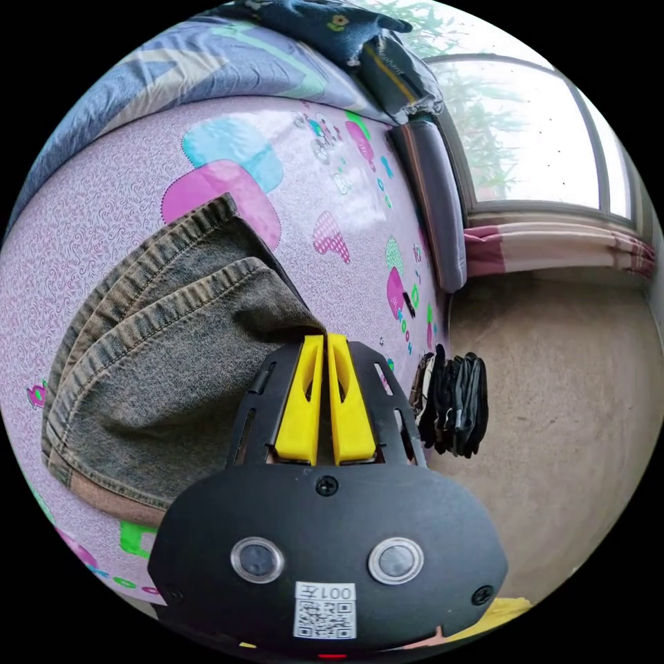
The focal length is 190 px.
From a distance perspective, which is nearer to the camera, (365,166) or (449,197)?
(365,166)

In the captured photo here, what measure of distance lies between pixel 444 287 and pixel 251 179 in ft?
4.21

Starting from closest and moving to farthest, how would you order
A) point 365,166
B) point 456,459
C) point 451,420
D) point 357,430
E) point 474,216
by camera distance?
point 357,430
point 365,166
point 451,420
point 456,459
point 474,216

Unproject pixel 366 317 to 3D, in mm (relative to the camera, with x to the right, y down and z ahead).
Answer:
(68, -43, 439)

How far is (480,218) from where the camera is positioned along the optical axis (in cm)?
113.0

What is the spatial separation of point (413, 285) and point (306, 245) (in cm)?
59.4

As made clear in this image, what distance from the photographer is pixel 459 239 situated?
940mm

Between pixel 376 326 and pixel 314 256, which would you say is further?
pixel 376 326

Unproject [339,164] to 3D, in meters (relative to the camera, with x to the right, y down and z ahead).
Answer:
(0.008, -0.385, 0.339)

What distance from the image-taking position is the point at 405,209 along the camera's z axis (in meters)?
0.70

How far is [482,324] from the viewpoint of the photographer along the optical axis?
1277 mm

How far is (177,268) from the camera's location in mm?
143

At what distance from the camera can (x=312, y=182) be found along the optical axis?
0.28 meters

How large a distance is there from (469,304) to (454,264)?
0.63 meters

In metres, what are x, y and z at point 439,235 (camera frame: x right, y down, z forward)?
(0.585, -0.571, 0.929)

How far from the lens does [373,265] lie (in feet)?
1.51

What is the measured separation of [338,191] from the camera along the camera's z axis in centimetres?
34.0

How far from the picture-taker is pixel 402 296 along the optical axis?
64.0 centimetres

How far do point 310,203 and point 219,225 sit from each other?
183 mm

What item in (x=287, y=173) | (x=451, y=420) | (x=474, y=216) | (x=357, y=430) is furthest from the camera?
(x=474, y=216)

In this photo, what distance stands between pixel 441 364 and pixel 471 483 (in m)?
0.76

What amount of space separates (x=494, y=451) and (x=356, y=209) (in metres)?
1.33

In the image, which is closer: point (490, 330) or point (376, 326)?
point (376, 326)
